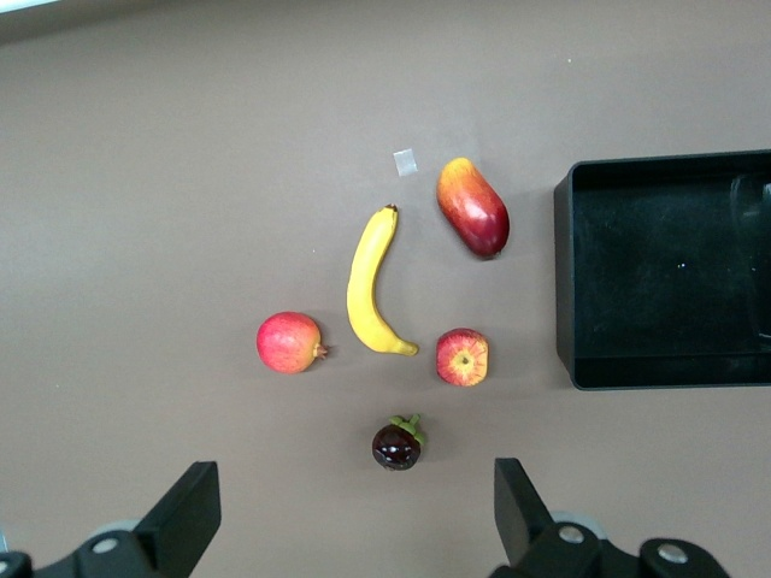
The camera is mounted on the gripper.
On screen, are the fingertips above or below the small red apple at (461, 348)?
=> below
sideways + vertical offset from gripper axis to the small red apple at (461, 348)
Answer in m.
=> right: 0.093m and down: 0.033m
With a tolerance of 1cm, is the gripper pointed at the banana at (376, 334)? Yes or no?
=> no
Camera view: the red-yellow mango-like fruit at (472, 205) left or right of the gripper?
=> right
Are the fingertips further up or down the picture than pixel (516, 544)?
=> up
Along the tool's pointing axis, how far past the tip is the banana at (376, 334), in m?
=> approx. 0.412m
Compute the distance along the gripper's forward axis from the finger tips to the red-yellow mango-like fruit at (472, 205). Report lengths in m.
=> approx. 0.375m
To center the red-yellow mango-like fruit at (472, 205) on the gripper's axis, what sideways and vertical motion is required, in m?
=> right: 0.104m and up: 0.130m
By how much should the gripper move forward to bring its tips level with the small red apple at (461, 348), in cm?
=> approx. 37.2cm
